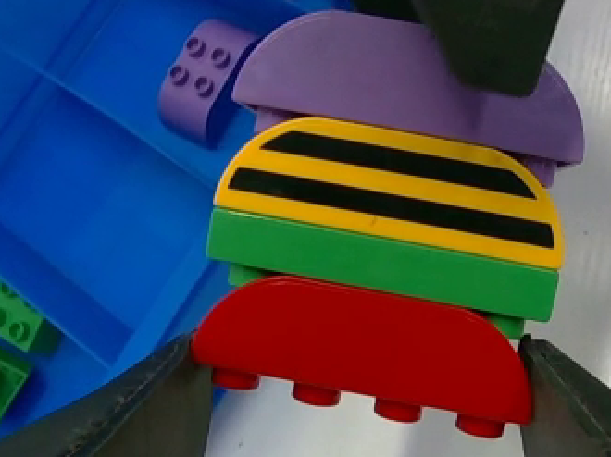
[request] Give me the depth of the spot at [223, 106]. Report lengths in inches. Format: JSON
[reply] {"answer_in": 14.3}
[request] the depth at the spot at [591, 258], in inches? Format: JSON
[reply] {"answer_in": 11.5}
[request] the depth at the spot at [171, 321], in inches? Format: JSON
[reply] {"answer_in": 10.4}
[request] What's the camera depth reading for the spot at [319, 69], in inches? Format: JSON
[reply] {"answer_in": 5.1}
[request] For the log: distance between the spot at [223, 106] and the spot at [319, 69], in inches? Format: JSON
[reply] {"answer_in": 9.4}
